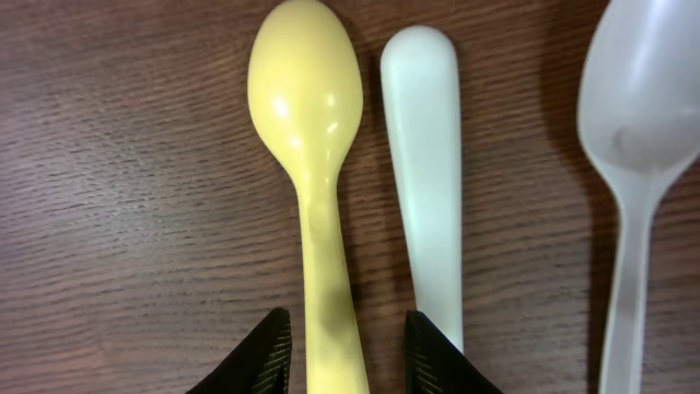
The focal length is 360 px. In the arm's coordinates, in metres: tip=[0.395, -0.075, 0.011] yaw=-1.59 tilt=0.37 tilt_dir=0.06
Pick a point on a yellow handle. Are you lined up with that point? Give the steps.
Yellow handle: pixel (336, 375)
Where the gripper would land: (347, 306)
Offset right in the picture ≈ -0.004 m
Offset up in the picture ≈ -0.023 m
Picture right, in the arm's axes = (cos(yaw), sin(yaw)) = (cos(-1.59), sin(-1.59)) = (-0.019, -1.000)
Picture up, in the arm's axes = (-sin(yaw), cos(yaw)) = (1.000, -0.019)
Move = offset right · picture right + offset up · picture up = -0.004 · (-0.019, -1.000) + (-0.023) · (1.000, -0.019) = (-0.023, 0.004) m
Goal = tip + move = (0.395, -0.075) + (-0.023, 0.004) = (0.372, -0.071) m
Distance to move = √((-0.023)² + 0.004²) = 0.023 m
Lined up (within 0.02 m)? 0.023 ≥ 0.02, so no
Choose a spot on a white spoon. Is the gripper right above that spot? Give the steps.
White spoon: pixel (419, 58)
Where the gripper would land: (347, 306)
Offset right in the picture ≈ 0.020 m
Offset up in the picture ≈ 0.073 m
Picture right, in the arm's axes = (cos(yaw), sin(yaw)) = (cos(-1.59), sin(-1.59)) = (-0.019, -1.000)
Picture up, in the arm's axes = (-sin(yaw), cos(yaw)) = (1.000, -0.019)
Move = offset right · picture right + offset up · picture up = 0.020 · (-0.019, -1.000) + 0.073 · (1.000, -0.019) = (0.073, -0.021) m
Goal = tip + move = (0.395, -0.075) + (0.073, -0.021) = (0.468, -0.096) m
Distance to move = √(0.073² + (-0.021)²) = 0.076 m
Lined up (within 0.02 m)? 0.076 ≥ 0.02, so no
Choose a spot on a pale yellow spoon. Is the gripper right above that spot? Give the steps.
Pale yellow spoon: pixel (304, 85)
Where the gripper would land: (347, 306)
Offset right in the picture ≈ -0.012 m
Offset up in the picture ≈ 0.064 m
Picture right, in the arm's axes = (cos(yaw), sin(yaw)) = (cos(-1.59), sin(-1.59)) = (-0.019, -1.000)
Picture up, in the arm's axes = (-sin(yaw), cos(yaw)) = (1.000, -0.019)
Move = offset right · picture right + offset up · picture up = -0.012 · (-0.019, -1.000) + 0.064 · (1.000, -0.019) = (0.064, 0.011) m
Goal = tip + move = (0.395, -0.075) + (0.064, 0.011) = (0.459, -0.064) m
Distance to move = √(0.064² + 0.011²) = 0.065 m
Lined up (within 0.02 m)? 0.065 ≥ 0.02, so no
